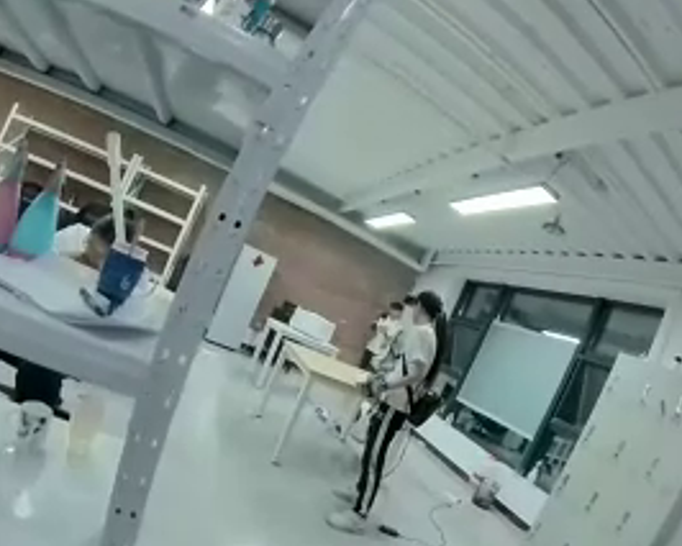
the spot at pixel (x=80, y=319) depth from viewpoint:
46cm.
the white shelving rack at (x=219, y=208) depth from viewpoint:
47cm.
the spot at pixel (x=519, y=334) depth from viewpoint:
447cm.
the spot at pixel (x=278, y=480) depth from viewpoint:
229cm.
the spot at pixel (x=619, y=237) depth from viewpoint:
308cm.
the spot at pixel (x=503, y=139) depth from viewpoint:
274cm.
